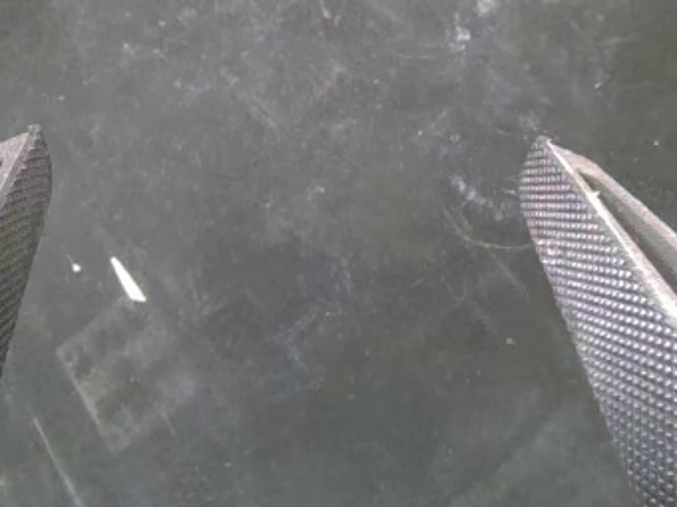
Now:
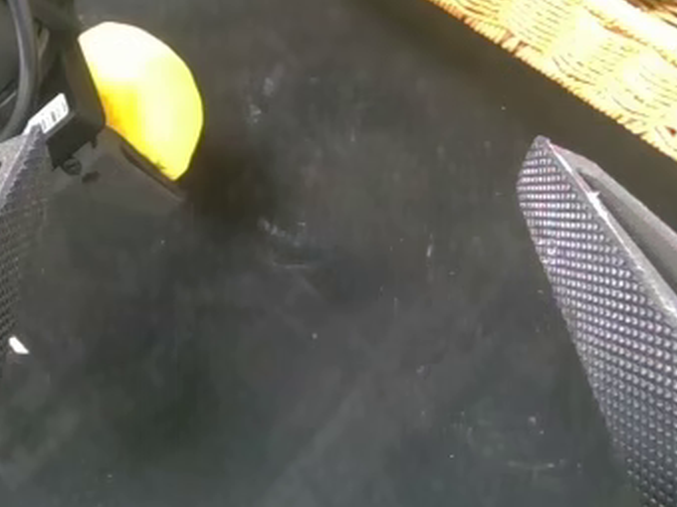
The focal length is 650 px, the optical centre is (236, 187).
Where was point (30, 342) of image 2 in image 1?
[149, 288]
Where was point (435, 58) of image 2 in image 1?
out of view
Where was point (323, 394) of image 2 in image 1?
[513, 418]
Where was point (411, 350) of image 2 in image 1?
hidden
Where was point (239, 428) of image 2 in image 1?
[395, 438]
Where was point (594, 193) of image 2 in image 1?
on the gripper
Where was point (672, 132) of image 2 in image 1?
out of view
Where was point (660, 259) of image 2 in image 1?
on the gripper
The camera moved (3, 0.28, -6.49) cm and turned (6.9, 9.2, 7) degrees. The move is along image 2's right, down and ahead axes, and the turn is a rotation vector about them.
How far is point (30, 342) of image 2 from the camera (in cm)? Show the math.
Same point in image 1: (149, 288)
Lens distortion: small
Without the rotation = (149, 288) rotated by (-6.9, -9.2, -7) degrees = (55, 392)
Parallax in y = 392 − 342 = 50 px
Pixels from centre = 392 − 187 = 205 px
Depth = (focal length × move down − pixels from centre × move ahead) / parallax = (650 × 0.28 − 205 × (-6.49)) / 50 = (182 − (-1330.45)) / 50 = 1512.45 / 50 = 30.2 cm
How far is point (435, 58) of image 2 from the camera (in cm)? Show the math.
Same point in image 1: out of view, so can't triangulate
Depth by eye ≈ 32.2 cm
